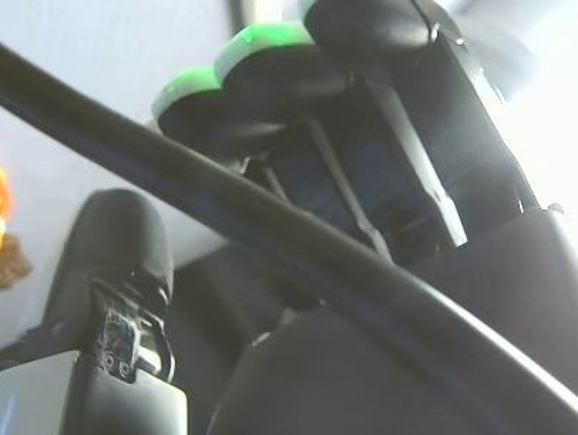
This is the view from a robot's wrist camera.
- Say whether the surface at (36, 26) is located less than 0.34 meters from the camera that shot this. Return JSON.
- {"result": true}
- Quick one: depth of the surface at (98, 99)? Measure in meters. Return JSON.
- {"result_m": 0.290}
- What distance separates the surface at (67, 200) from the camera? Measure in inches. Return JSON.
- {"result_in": 15.4}
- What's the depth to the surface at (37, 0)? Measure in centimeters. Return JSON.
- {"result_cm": 20.2}
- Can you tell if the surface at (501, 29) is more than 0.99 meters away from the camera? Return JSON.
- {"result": false}
